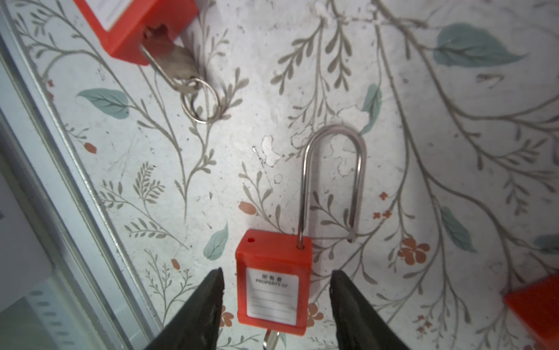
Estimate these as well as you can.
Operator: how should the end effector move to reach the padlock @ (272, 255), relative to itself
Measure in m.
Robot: left 0.001 metres, up 0.008 metres and forward 0.007 metres
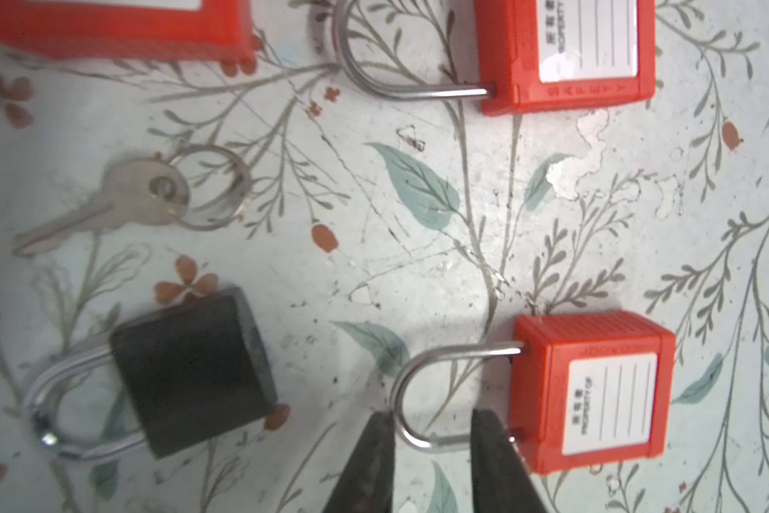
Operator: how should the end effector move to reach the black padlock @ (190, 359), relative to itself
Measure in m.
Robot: left 0.056 metres, up 0.017 metres and forward 0.006 metres
